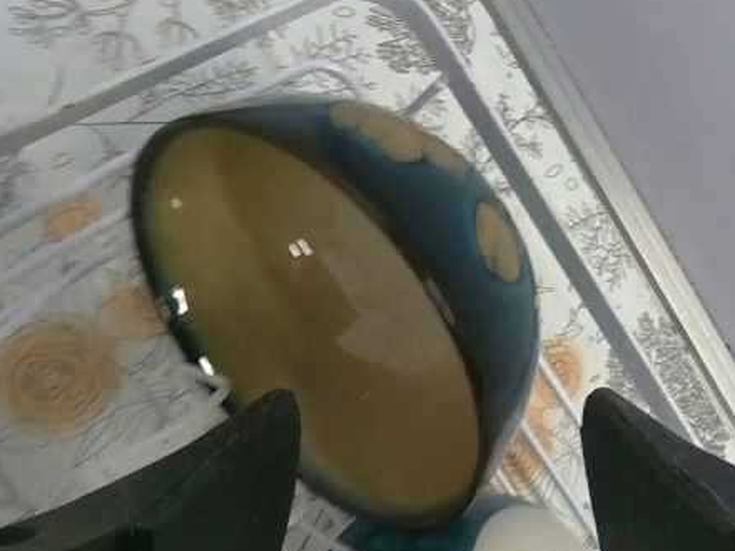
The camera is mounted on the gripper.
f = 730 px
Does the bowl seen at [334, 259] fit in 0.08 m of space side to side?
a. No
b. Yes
a. No
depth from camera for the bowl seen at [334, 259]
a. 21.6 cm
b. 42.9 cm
a. 21.6 cm
